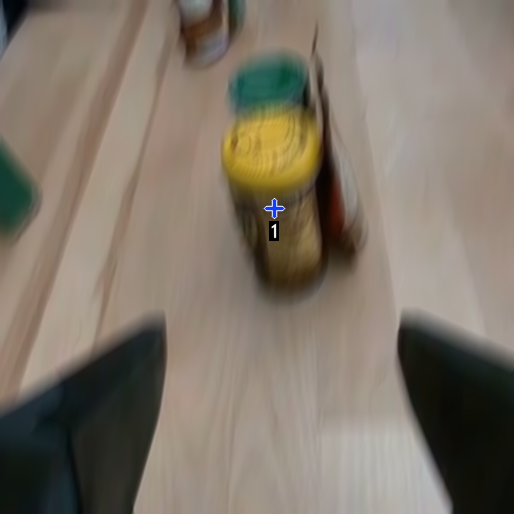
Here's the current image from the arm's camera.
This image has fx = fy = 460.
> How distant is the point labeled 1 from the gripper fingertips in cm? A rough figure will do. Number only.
12
